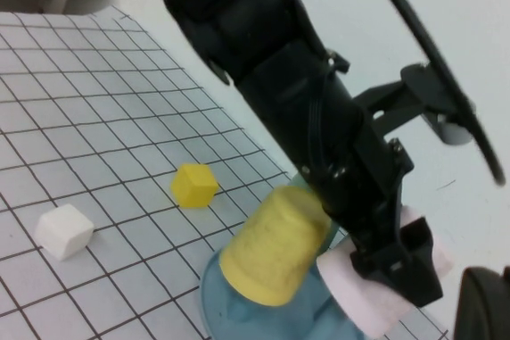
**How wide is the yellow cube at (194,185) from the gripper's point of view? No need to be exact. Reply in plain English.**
Width-wise, the yellow cube at (194,185) comes in at 5 cm.

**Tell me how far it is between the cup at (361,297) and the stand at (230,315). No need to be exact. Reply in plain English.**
The straight-line distance between the cup at (361,297) and the stand at (230,315) is 14 cm.

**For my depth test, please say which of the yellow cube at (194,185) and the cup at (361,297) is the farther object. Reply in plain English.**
Of the yellow cube at (194,185) and the cup at (361,297), the one with the larger depth is the yellow cube.

